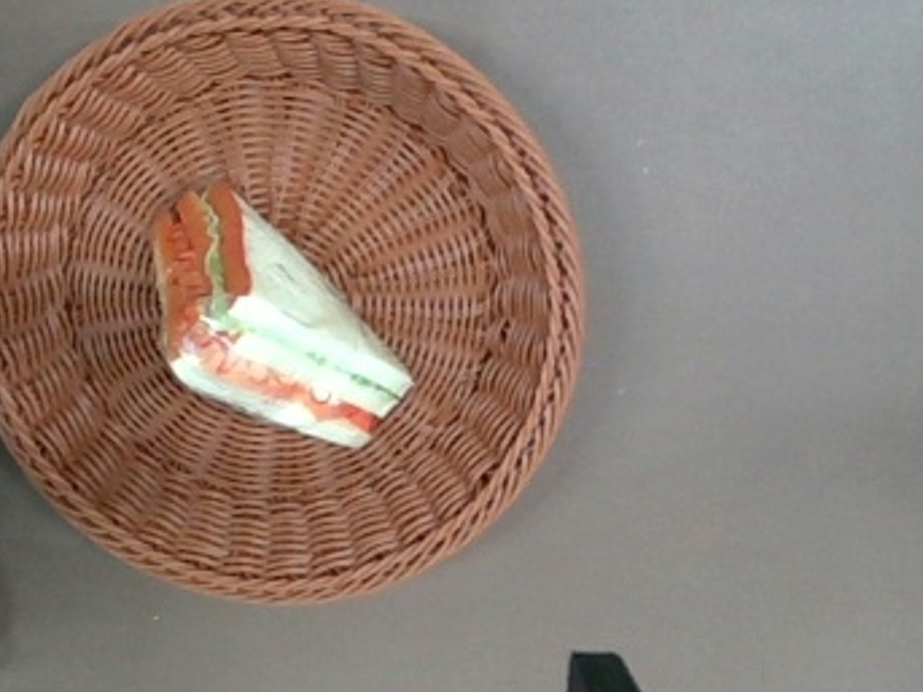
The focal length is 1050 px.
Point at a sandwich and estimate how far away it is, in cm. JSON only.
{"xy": [275, 321], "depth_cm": 42.2}
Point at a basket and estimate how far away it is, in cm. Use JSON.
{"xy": [499, 157], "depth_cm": 47.5}
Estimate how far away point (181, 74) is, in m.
0.492
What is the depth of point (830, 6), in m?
0.498
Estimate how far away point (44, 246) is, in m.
0.517
